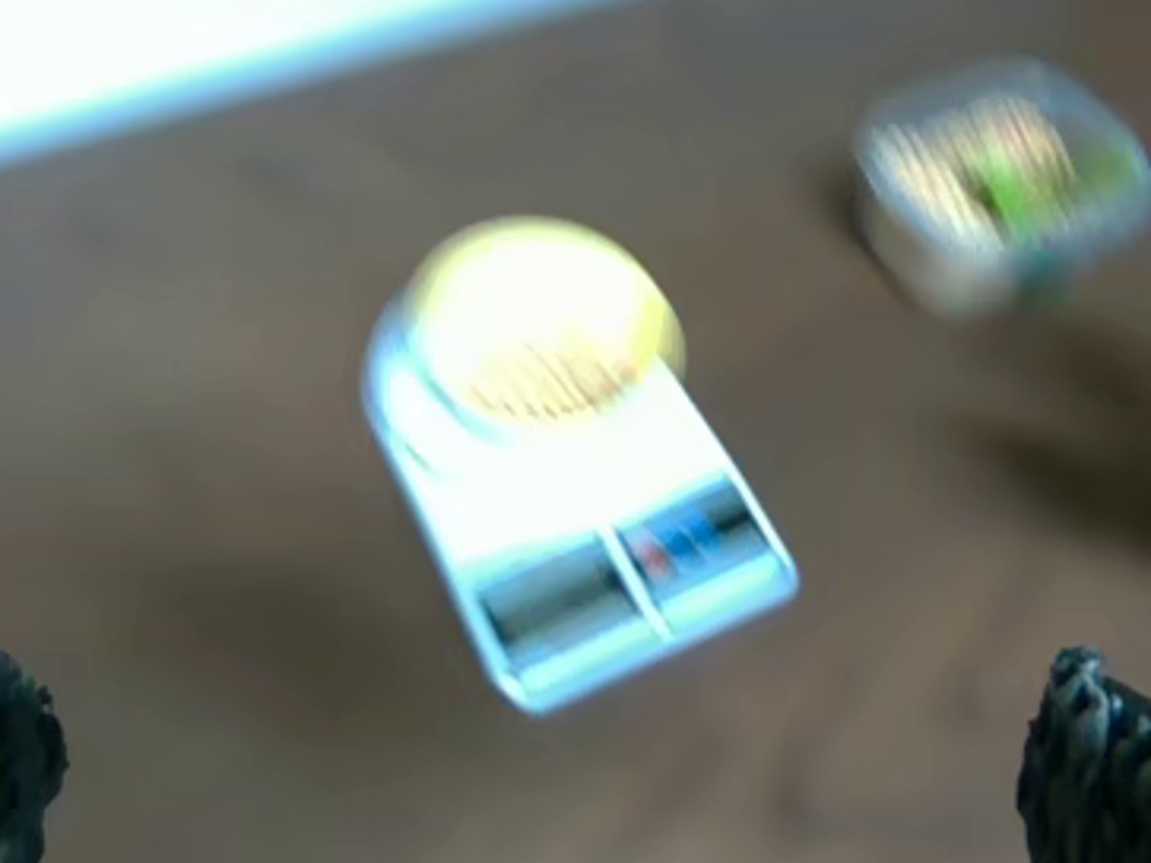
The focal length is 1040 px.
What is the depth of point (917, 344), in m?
0.597
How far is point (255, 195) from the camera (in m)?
0.646
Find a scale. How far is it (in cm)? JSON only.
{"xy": [610, 553], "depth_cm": 48.5}
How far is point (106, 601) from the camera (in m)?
0.478
